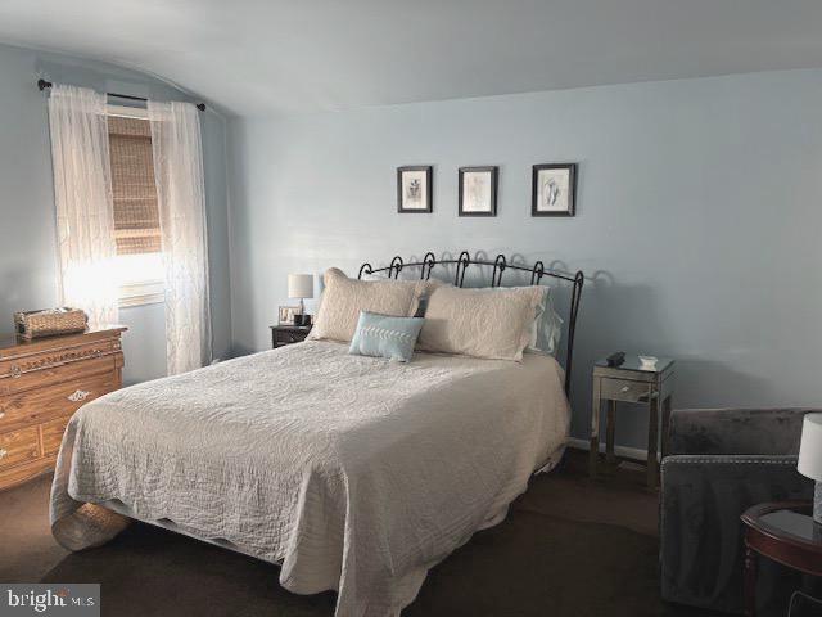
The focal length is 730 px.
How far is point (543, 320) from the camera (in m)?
4.14
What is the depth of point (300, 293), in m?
5.16
